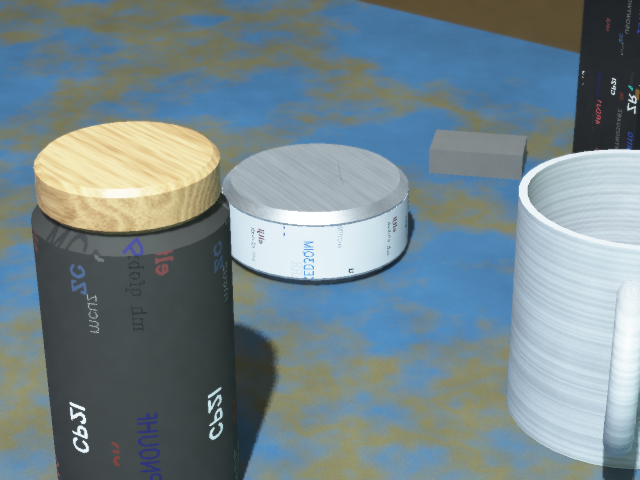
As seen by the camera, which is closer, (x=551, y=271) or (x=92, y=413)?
(x=92, y=413)

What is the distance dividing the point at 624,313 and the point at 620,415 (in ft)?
0.107

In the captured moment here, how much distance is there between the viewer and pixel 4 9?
39.61 inches

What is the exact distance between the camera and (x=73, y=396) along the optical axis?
465 mm

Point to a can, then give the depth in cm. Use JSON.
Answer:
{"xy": [317, 213], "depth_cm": 62.9}

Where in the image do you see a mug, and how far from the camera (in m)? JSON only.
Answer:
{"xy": [578, 308], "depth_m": 0.499}

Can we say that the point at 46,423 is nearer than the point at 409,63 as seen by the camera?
Yes

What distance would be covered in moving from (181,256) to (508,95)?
1.464 feet

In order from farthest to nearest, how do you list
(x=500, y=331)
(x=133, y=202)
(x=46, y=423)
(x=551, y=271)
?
(x=500, y=331)
(x=46, y=423)
(x=551, y=271)
(x=133, y=202)

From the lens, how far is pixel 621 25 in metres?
0.589

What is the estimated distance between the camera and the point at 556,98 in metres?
0.847

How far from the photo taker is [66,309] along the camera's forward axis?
451mm

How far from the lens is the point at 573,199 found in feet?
1.832

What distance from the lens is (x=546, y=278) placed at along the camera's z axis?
1.660 feet

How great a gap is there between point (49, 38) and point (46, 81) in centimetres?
8.1

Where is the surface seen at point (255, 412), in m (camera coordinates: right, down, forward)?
(-0.024, 0.065, 0.553)

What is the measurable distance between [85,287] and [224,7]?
591 mm

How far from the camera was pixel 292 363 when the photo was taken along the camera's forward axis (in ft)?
1.919

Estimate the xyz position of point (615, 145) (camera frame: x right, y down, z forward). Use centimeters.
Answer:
(12.3, -3.9, 61.0)
